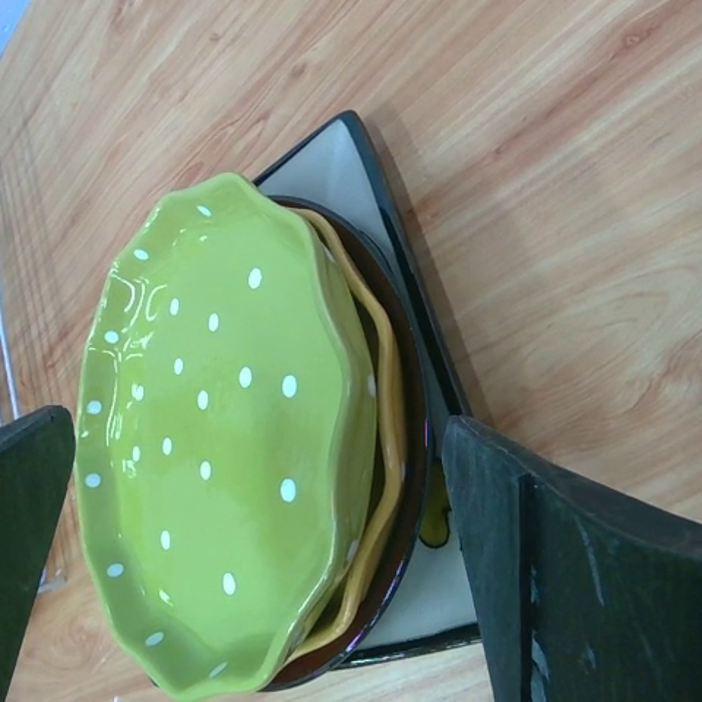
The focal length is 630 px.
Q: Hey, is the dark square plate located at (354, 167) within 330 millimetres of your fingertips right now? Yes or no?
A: Yes.
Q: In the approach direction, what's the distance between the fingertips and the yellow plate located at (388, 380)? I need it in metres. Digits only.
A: 0.036
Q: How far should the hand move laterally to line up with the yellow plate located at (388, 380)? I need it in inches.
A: 1.6 right
